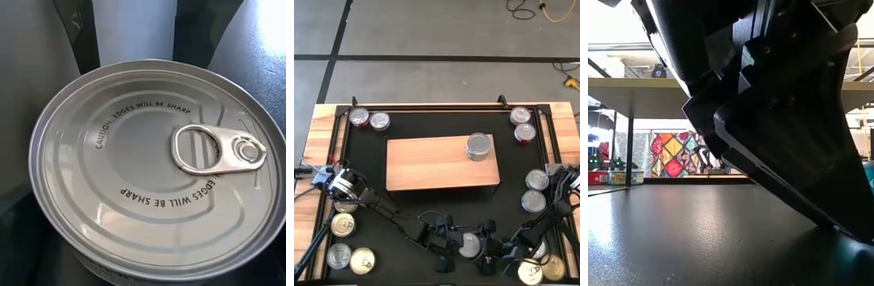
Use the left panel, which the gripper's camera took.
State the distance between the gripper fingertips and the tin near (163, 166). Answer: Something like 2.7 cm.
